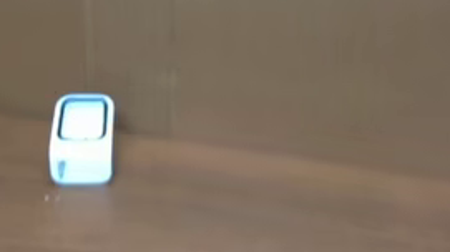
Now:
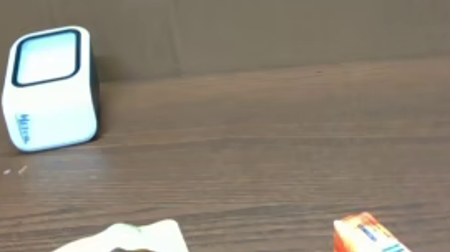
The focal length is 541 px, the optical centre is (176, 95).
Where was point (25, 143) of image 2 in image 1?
[60, 179]
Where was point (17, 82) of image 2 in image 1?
[61, 135]
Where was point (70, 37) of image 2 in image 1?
[100, 105]
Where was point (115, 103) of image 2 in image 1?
[123, 154]
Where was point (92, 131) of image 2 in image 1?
[107, 178]
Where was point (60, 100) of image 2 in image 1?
[90, 155]
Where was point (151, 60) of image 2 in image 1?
[151, 122]
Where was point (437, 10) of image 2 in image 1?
[350, 135]
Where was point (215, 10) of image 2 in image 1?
[203, 101]
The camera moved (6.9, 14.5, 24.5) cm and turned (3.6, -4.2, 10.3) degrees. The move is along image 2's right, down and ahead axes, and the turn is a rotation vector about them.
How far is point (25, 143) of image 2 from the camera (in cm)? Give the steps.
In image 1: (60, 179)
Lens distortion: small
With the camera's turn undone = (60, 179) rotated by (-3.6, 4.2, -10.3) degrees = (119, 229)
Parallax in x = 119 − 25 = 94 px
Pixels from centre = 119 − 176 = -57 px
Depth = (focal length × move right − pixels from centre × move ahead) ÷ parallax = (541 × 6.9 − (-57) × 24.5) ÷ 94 = (3732.9 − (-1396.5)) ÷ 94 = 5129.4 ÷ 94 = 54.6 cm
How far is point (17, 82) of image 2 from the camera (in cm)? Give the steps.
In image 1: (61, 135)
Lens distortion: small
With the camera's turn undone = (61, 135) rotated by (-3.6, 4.2, -10.3) degrees = (113, 185)
Parallax in y = 185 − 82 = 103 px
Pixels from centre = 185 − 95 = 90 px
Depth = (focal length × move down − pixels from centre × move ahead) ÷ parallax = (541 × 14.5 − 90 × 24.5) ÷ 103 = (7844.5 − 2205) ÷ 103 = 5639.5 ÷ 103 = 54.8 cm
